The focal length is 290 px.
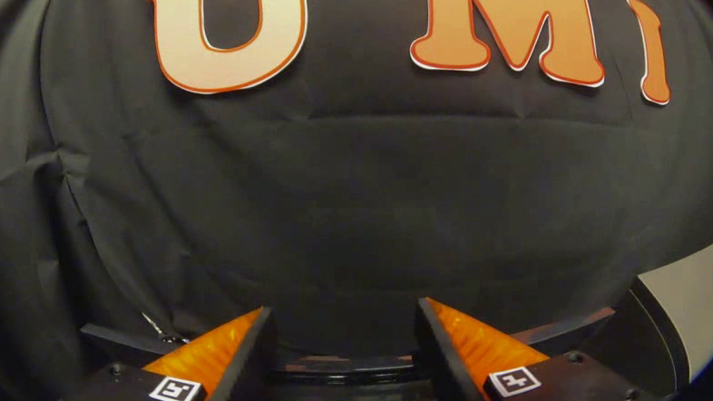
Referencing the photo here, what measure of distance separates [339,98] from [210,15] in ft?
0.881

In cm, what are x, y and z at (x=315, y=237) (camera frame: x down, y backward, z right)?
(7.4, -50.4, -7.1)

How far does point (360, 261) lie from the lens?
20.57 inches

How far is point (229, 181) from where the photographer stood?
46.1 cm

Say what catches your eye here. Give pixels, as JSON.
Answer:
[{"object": "short dark bar", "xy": [118, 338]}, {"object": "pale flat panel", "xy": [702, 296]}]

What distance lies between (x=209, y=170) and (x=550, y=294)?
0.805m

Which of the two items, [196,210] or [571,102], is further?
[196,210]

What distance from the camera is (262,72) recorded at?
37.3 centimetres

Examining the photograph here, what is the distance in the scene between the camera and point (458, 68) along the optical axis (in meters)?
0.363

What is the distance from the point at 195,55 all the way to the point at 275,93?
162mm

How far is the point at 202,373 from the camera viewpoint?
3.02 inches

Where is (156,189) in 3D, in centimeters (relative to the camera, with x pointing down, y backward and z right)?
(-2.2, -47.2, -38.8)

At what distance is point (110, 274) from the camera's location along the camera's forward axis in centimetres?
47.0

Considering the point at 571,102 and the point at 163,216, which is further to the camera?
the point at 163,216

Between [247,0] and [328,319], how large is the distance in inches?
28.14

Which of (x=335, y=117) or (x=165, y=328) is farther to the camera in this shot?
(x=165, y=328)

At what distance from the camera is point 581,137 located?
0.400 m

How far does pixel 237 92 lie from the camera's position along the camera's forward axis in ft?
1.282
